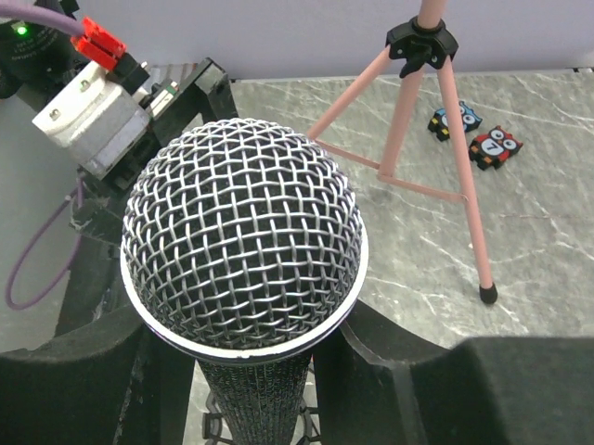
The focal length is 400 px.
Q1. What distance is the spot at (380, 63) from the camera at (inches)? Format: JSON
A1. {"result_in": 15}

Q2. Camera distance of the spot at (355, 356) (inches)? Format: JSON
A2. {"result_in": 3}

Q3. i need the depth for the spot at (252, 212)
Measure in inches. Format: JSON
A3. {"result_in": 3}

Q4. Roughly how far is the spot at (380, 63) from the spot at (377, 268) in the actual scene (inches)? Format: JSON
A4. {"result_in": 10}

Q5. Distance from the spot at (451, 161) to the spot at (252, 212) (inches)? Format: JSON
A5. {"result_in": 24}

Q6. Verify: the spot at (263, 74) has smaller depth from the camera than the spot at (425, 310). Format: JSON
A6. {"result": false}

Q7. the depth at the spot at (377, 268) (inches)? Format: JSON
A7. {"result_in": 21}

